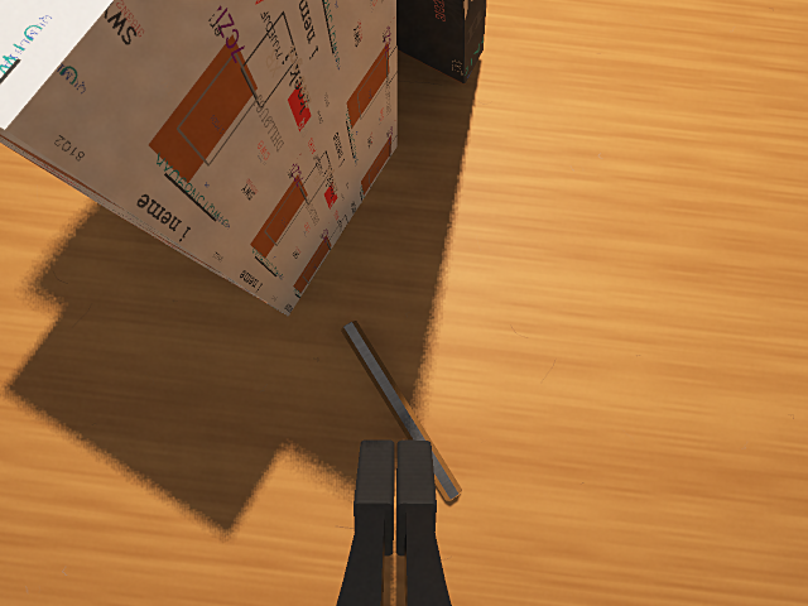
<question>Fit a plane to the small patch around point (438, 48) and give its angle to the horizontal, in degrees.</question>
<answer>73 deg.</answer>
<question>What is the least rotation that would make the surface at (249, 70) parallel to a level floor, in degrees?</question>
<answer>90 deg.</answer>
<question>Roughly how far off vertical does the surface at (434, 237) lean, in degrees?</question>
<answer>90 deg.</answer>
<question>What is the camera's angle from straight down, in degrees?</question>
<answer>11 deg.</answer>
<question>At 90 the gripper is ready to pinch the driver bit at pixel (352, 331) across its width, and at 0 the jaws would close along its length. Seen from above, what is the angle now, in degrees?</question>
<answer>57 deg.</answer>
